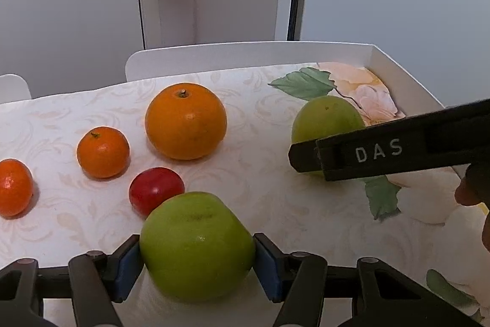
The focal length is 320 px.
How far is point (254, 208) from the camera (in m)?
0.196
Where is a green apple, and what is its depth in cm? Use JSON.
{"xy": [197, 249], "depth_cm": 11.8}
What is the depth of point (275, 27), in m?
0.359
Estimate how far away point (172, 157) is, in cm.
22.0
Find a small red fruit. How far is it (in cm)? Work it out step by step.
Location: (154, 186)
Edge pixels: (131, 202), (176, 173)
Apparent span = √((176 - 131)² + (202 - 173)²) = 54 px
Actual span ≈ 3.2 cm
Depth = focal length · actual span / apparent span = 320 · 3.2 / 54 = 19.0 cm
